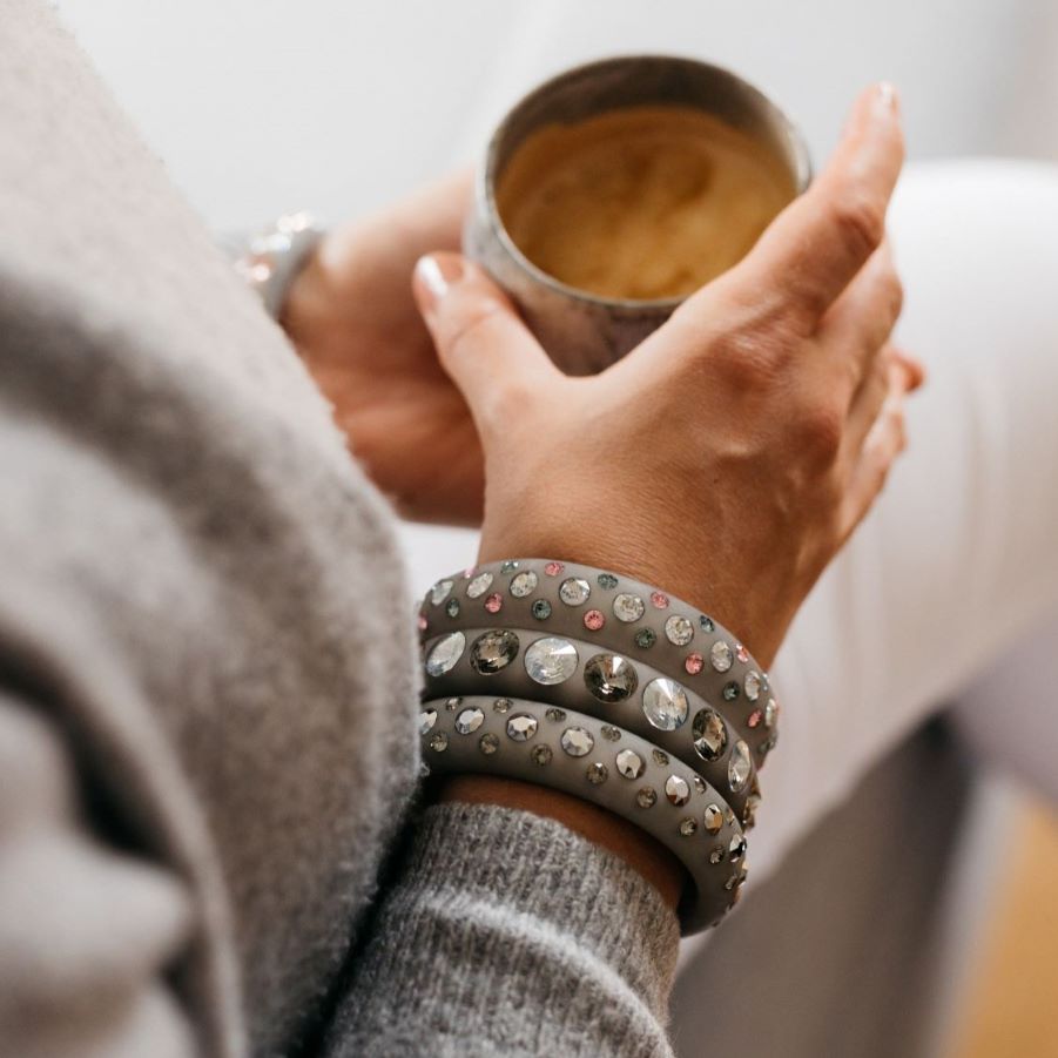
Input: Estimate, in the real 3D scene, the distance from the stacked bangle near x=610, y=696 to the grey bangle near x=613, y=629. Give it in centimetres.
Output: 1.3 centimetres
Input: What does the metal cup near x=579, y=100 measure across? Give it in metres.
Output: 0.070 metres
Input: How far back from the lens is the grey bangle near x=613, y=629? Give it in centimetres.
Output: 35.3 centimetres
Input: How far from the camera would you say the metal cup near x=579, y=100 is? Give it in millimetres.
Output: 437 millimetres
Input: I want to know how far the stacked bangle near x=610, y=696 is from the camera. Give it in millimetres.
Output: 351 millimetres
